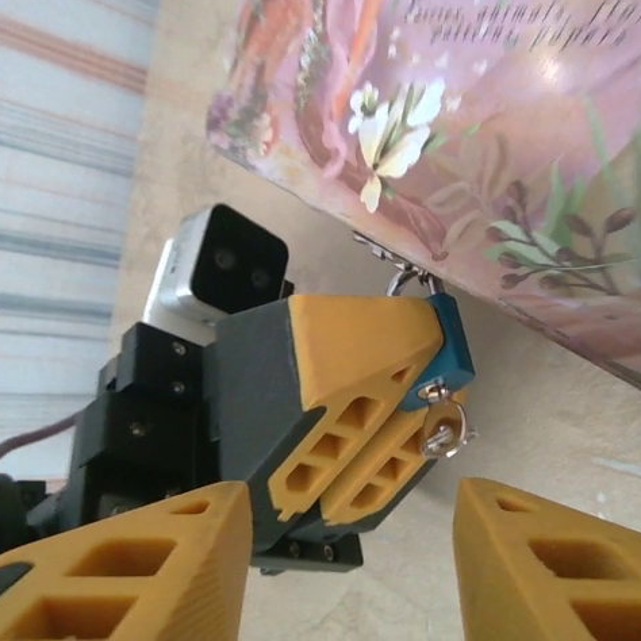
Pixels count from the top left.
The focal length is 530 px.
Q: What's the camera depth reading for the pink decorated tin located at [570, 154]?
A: 8.8 cm
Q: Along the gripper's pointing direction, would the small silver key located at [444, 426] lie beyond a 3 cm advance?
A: Yes
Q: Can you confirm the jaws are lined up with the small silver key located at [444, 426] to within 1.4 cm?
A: No
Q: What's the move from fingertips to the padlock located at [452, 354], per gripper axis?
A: Right by 2.4 cm, up by 0.3 cm, forward by 4.7 cm
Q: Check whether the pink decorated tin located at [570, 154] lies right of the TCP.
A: Yes
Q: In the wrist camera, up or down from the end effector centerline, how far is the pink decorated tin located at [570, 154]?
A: Up by 5.6 cm
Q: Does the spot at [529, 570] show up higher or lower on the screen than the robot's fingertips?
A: Lower
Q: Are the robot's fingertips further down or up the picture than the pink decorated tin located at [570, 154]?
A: Down
